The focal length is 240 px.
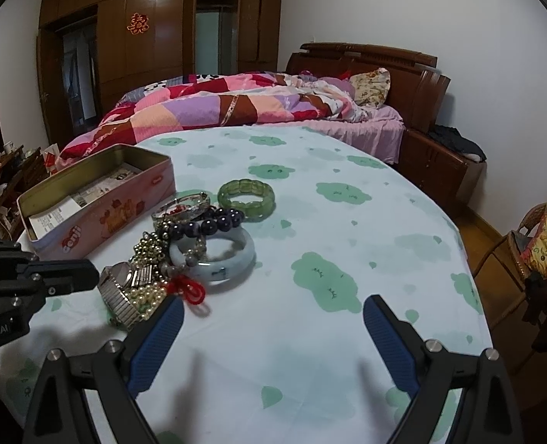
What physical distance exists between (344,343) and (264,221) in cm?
14.7

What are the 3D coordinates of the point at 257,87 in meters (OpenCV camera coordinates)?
(-0.092, -0.803, 1.237)

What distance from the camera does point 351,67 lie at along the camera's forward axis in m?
1.69

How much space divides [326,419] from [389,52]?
2.16 meters

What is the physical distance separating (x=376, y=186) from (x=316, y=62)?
2.45 metres

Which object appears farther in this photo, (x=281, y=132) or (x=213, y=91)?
(x=213, y=91)

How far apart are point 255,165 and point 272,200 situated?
0.12 m

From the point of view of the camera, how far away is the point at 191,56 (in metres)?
2.38

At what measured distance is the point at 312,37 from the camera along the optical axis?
7.354 feet

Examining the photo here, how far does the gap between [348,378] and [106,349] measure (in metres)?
0.13

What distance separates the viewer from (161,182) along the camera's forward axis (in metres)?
0.26

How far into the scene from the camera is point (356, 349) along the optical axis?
129mm

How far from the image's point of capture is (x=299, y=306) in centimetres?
16.1

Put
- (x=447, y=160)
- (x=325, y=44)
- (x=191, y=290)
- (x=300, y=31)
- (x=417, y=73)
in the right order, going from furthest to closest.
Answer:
1. (x=300, y=31)
2. (x=325, y=44)
3. (x=417, y=73)
4. (x=447, y=160)
5. (x=191, y=290)

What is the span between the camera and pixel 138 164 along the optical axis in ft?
1.02

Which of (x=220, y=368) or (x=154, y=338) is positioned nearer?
(x=154, y=338)

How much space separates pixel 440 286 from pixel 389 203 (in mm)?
133

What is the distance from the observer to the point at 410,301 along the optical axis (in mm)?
156

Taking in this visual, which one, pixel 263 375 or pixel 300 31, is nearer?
pixel 263 375

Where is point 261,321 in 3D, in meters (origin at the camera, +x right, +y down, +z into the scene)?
(-0.008, 0.067, 0.150)

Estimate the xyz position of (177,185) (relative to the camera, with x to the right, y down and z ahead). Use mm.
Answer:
(-130, -50, 299)

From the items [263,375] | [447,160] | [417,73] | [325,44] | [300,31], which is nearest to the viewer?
[263,375]

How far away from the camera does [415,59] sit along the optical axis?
1204 mm
